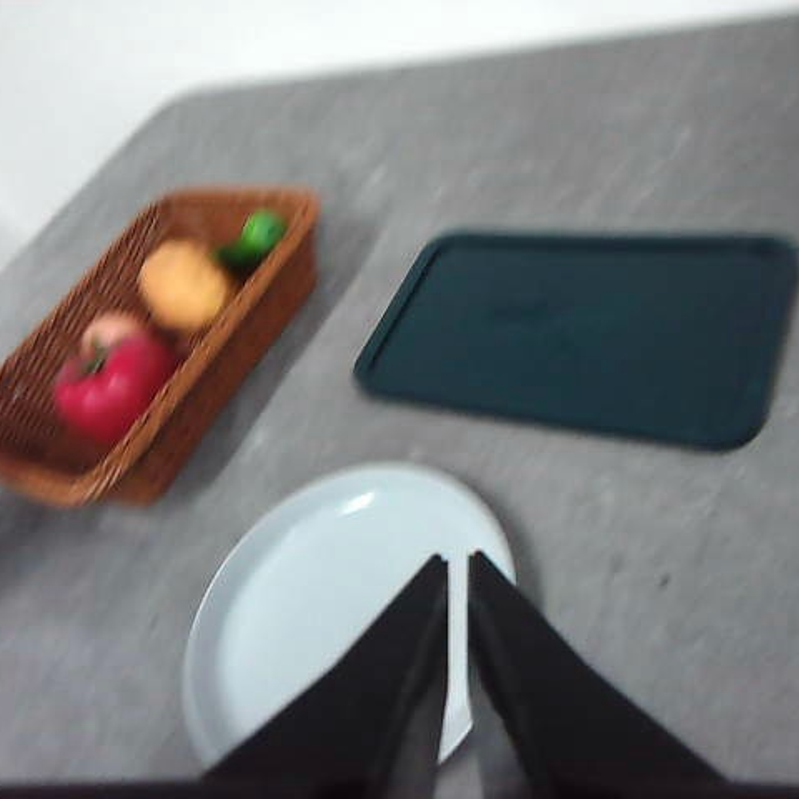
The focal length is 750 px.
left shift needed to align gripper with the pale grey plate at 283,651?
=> Yep
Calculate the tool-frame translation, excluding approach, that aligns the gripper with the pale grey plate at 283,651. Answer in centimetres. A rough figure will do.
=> Left 9 centimetres and down 20 centimetres
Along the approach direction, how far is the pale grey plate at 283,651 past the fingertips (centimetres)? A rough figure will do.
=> About 23 centimetres
